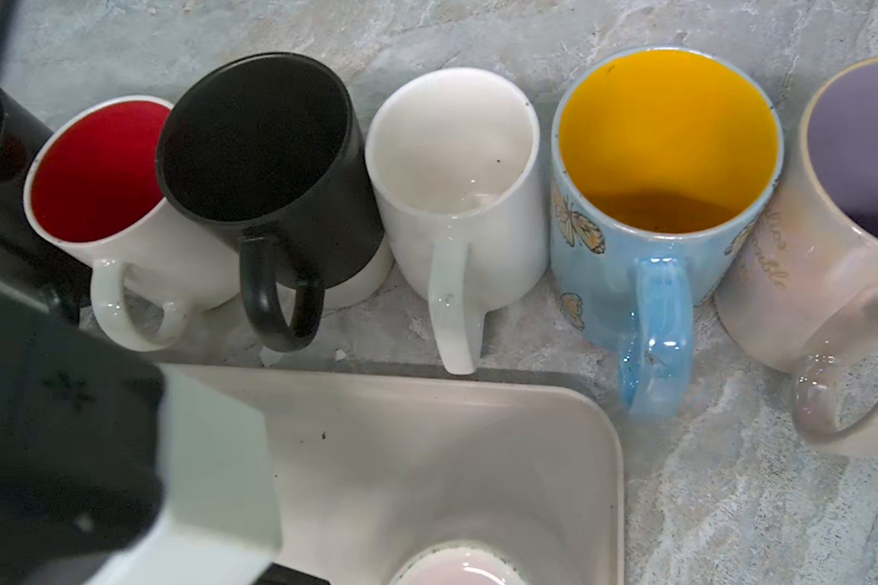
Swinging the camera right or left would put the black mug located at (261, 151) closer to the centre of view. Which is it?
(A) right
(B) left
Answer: B
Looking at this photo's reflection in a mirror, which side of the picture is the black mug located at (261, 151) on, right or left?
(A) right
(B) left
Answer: A
